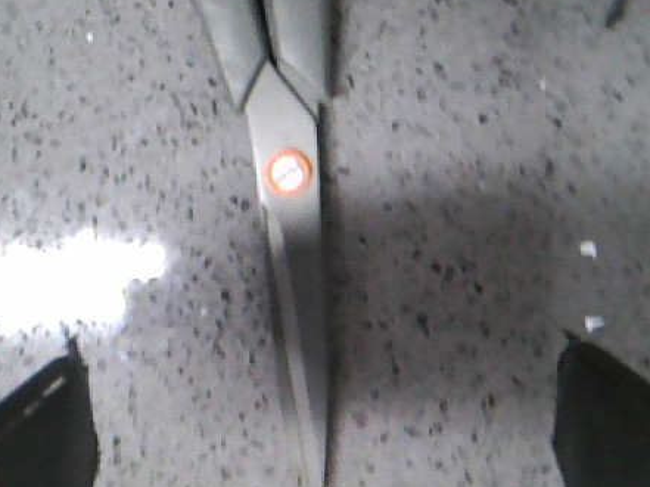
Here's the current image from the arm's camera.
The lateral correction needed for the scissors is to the left.
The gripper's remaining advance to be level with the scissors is 7 cm.
